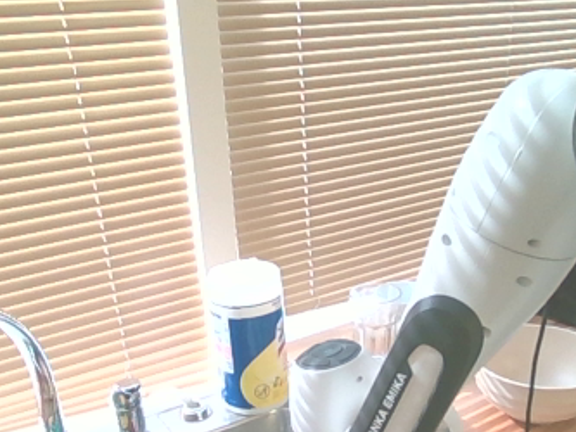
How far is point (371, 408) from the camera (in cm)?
55.6
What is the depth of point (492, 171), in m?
0.479
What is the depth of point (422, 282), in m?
0.531
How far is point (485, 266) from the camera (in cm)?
50.1
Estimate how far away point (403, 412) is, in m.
0.541
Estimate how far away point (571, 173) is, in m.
0.455
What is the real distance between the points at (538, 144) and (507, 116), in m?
0.031
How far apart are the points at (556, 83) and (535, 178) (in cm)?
6.3
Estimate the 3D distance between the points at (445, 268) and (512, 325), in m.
0.067
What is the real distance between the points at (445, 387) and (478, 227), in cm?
12.3
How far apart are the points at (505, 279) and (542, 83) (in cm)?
13.6
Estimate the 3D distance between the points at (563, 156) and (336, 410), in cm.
33.1
